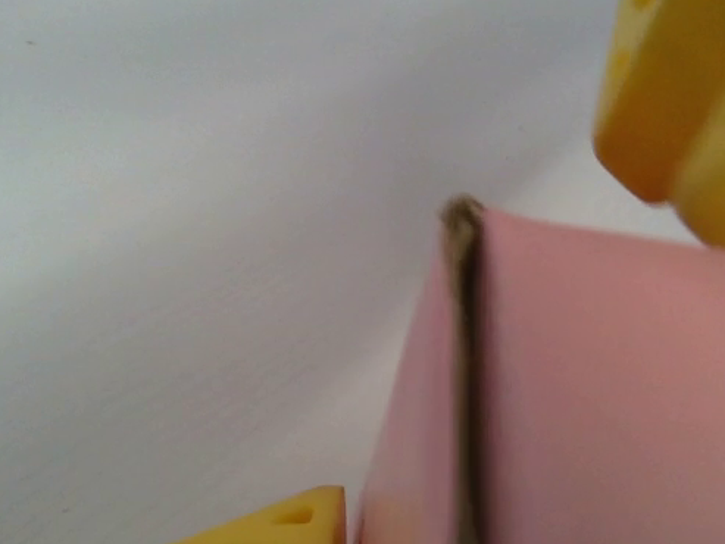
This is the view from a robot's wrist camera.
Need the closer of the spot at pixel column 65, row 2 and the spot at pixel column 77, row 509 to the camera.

The spot at pixel column 77, row 509 is the nearer one.

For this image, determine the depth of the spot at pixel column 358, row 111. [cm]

I'd estimate 24.0 cm.

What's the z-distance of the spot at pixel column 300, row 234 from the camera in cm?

About 18.7 cm.

